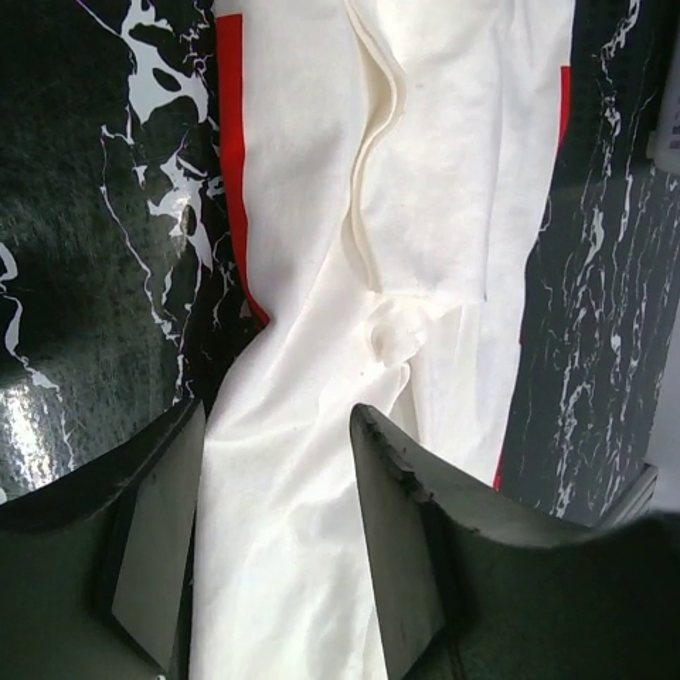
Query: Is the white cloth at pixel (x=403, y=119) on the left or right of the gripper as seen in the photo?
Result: right
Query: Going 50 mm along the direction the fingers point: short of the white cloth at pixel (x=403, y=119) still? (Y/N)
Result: Y
